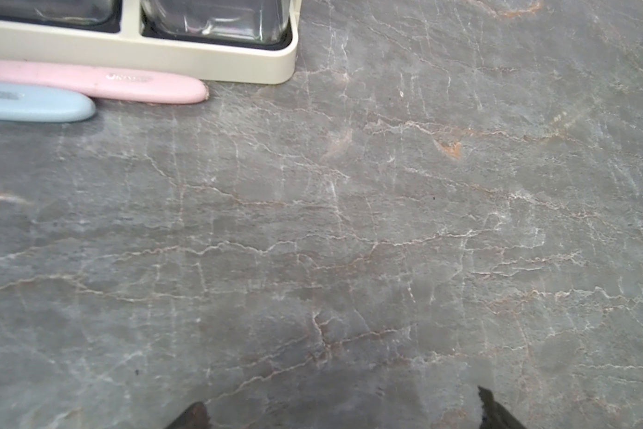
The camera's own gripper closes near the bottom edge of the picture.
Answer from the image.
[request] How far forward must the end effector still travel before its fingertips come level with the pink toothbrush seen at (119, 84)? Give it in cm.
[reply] 9.8 centimeters in the pointing direction.
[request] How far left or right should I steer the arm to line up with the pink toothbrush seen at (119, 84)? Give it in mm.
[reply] Just about 106 millimeters to the left.
